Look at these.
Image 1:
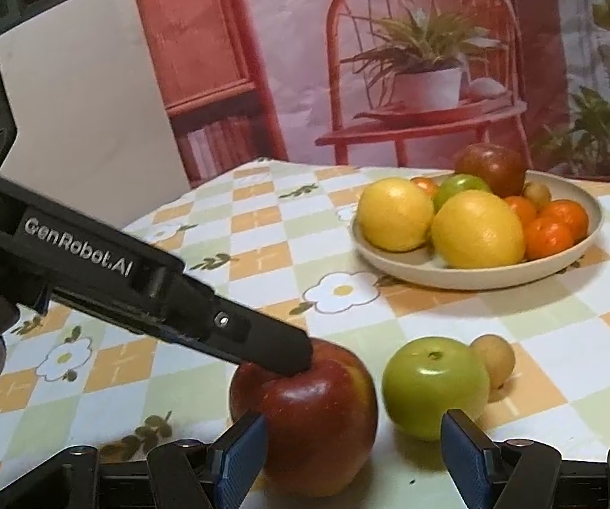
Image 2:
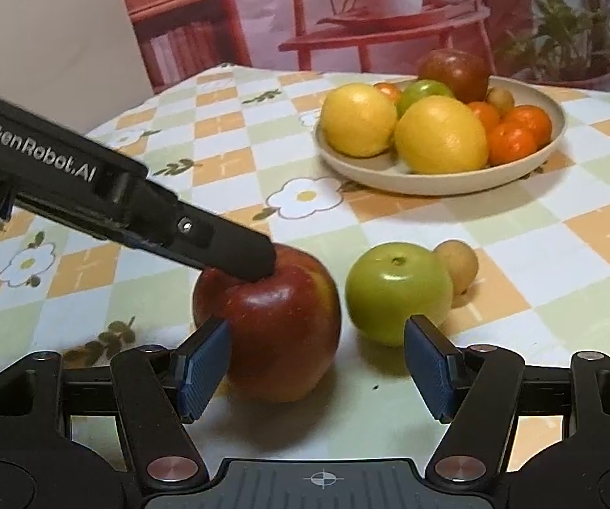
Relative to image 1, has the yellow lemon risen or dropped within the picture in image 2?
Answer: Risen
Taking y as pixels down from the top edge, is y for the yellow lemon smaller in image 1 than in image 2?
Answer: No
